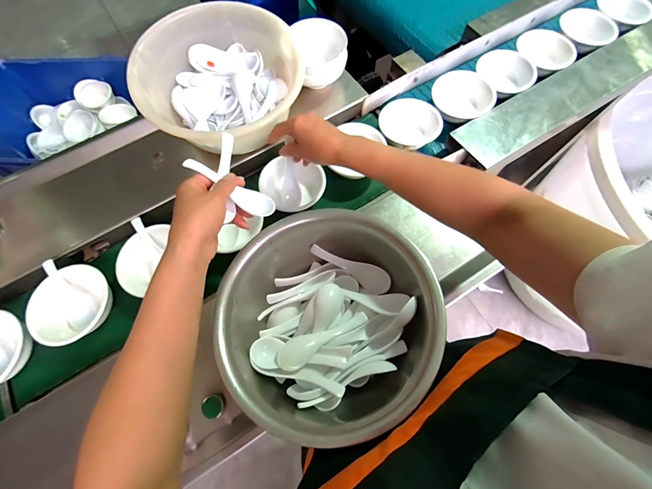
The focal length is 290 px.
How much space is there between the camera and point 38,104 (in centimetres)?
103.7

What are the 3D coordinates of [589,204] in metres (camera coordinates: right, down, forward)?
(0.654, -0.099, 0.721)

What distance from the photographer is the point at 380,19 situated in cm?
73.1

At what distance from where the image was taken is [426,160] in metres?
0.344

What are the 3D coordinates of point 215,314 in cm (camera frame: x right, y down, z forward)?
(-12.5, 7.9, 32.9)

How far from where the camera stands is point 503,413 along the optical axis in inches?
7.51

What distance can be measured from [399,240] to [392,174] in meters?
0.082

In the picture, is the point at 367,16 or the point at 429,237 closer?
the point at 429,237

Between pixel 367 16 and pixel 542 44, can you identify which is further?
pixel 367 16

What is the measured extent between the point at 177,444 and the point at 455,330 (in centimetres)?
132.7

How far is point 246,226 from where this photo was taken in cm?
36.1

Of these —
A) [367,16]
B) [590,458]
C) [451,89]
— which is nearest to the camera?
[590,458]

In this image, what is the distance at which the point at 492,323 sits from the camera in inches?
48.97

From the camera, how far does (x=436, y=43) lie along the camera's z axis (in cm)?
66.7

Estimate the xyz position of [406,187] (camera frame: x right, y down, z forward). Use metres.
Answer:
(0.098, -0.069, 0.354)

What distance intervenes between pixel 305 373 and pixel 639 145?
4.797ft

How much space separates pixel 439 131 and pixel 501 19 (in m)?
0.337

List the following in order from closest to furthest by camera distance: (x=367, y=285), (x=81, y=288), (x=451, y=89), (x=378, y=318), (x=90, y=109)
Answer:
(x=378, y=318)
(x=367, y=285)
(x=81, y=288)
(x=451, y=89)
(x=90, y=109)

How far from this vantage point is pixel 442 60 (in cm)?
59.3

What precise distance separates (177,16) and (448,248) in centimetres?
58.2

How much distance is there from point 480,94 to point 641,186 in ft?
3.307

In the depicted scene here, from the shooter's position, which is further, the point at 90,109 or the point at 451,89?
the point at 90,109

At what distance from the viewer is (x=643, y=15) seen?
0.613m
